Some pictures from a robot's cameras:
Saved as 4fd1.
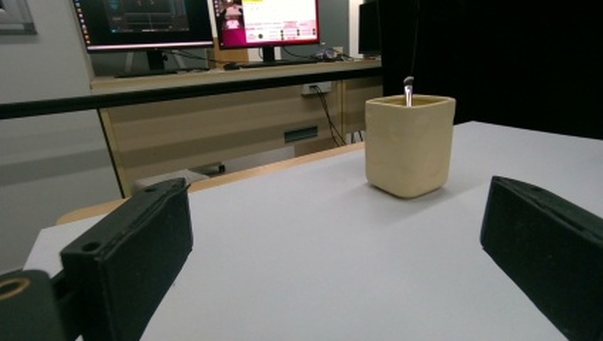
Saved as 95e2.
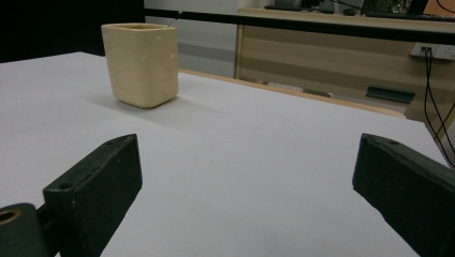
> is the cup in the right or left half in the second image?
left
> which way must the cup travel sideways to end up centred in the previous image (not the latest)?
left
